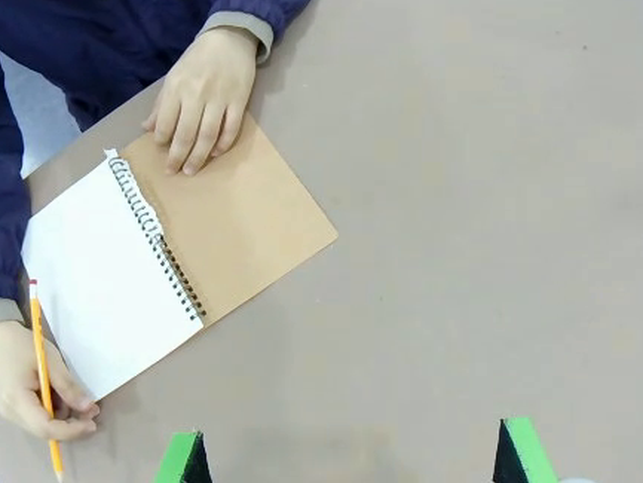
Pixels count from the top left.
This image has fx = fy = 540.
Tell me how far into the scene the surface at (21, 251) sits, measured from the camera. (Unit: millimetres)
497
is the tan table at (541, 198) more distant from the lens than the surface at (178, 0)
no
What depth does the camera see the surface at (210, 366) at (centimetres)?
44.5
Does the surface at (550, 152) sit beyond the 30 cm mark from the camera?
yes
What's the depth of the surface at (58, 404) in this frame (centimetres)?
43.3
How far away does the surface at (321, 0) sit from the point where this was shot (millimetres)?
542
